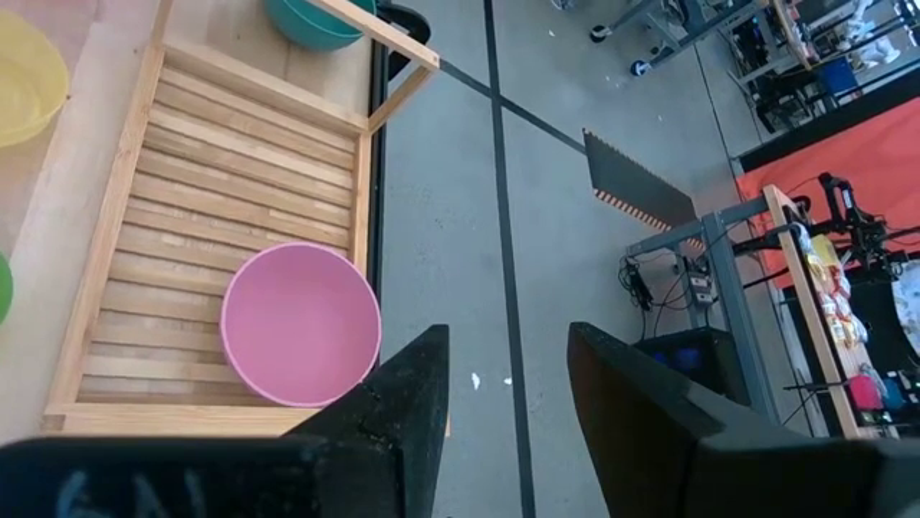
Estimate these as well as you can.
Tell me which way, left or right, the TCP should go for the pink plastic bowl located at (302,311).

Left.

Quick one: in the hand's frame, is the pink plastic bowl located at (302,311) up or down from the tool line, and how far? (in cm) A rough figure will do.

16 cm down.

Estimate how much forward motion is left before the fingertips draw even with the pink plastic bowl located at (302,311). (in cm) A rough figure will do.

33 cm.

